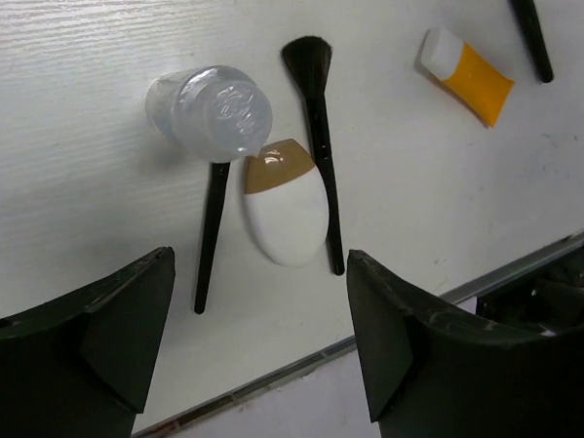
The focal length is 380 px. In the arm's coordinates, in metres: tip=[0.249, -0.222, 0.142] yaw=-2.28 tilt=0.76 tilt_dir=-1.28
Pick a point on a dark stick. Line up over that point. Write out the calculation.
Dark stick: at (219, 171)
Spot straight below the gripper: (180, 195)
Error right in the image ≈ 0.026 m
Error up in the image ≈ 0.016 m
Image right, in the arm's axes = (cos(yaw), sin(yaw)) = (cos(-2.28), sin(-2.28)) = (-0.651, -0.759)
Image up, in the arm's axes = (-sin(yaw), cos(yaw)) = (0.759, -0.651)
Move = error right × image right + error up × image up = 0.026 × (-0.651, -0.759) + 0.016 × (0.759, -0.651) = (-0.005, -0.030) m
Target = tip + move = (0.249, -0.222) + (-0.005, -0.030) = (0.244, -0.252) m
Distance to move = √((-0.005)² + (-0.030)²) = 0.030 m
Lined up before the move (within 0.02 m)? 0.030 ≥ 0.02, so no
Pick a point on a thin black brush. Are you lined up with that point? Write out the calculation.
Thin black brush: at (306, 57)
Spot straight below the gripper: (180, 195)
Error right in the image ≈ 0.087 m
Error up in the image ≈ 0.091 m
Image right, in the arm's axes = (cos(yaw), sin(yaw)) = (cos(-2.28), sin(-2.28)) = (-0.651, -0.759)
Image up, in the arm's axes = (-sin(yaw), cos(yaw)) = (0.759, -0.651)
Move = error right × image right + error up × image up = 0.087 × (-0.651, -0.759) + 0.091 × (0.759, -0.651) = (0.012, -0.125) m
Target = tip + move = (0.249, -0.222) + (0.012, -0.125) = (0.261, -0.347) m
Distance to move = √(0.012² + (-0.125)²) = 0.126 m
Lined up (within 0.02 m)? 0.126 ≥ 0.02, so no
